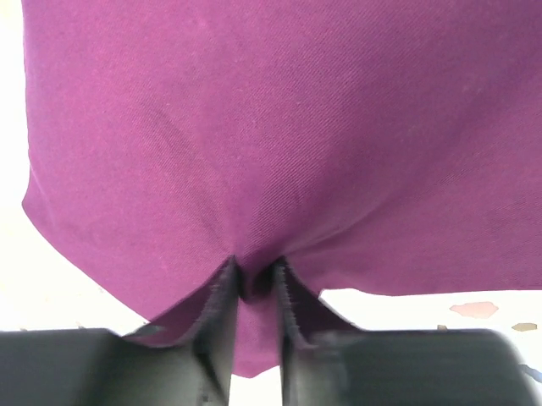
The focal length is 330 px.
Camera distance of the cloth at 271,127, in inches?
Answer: 4.2
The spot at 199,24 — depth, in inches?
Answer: 4.2
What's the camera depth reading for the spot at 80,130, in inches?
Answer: 5.6
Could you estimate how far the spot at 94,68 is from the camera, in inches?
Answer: 5.0
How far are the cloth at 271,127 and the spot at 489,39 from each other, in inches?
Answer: 2.8
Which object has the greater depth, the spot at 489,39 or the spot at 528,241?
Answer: spot at 528,241
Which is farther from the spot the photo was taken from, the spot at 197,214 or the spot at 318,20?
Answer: spot at 197,214
